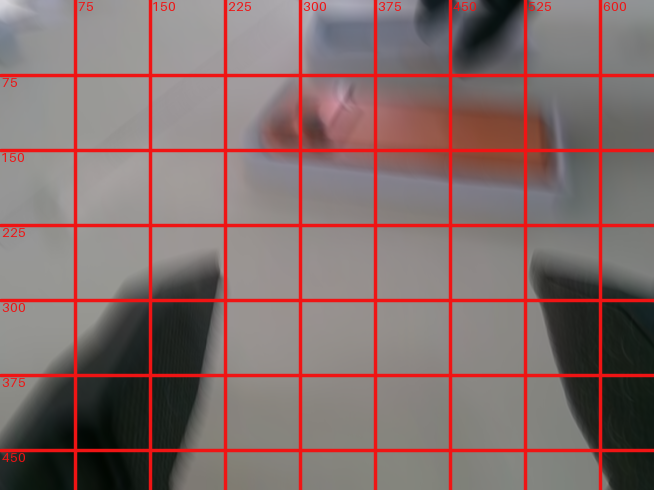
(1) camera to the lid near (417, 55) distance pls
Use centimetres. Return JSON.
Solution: {"estimate_cm": 37.5}
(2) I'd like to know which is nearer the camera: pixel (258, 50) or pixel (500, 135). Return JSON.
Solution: {"estimate": "pixel (500, 135)"}
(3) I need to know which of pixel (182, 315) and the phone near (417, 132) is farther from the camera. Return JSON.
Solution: {"estimate": "phone near (417, 132)"}
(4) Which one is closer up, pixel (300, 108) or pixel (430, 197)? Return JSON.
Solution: {"estimate": "pixel (430, 197)"}
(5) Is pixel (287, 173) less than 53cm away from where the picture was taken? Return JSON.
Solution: {"estimate": true}
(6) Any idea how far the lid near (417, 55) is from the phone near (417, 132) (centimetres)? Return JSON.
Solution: {"estimate_cm": 14.1}
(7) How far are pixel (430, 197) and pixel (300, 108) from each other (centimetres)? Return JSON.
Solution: {"estimate_cm": 10.4}
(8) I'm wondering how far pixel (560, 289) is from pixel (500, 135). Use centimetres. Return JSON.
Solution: {"estimate_cm": 19.0}
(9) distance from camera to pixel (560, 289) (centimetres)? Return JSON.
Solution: {"estimate_cm": 9.1}
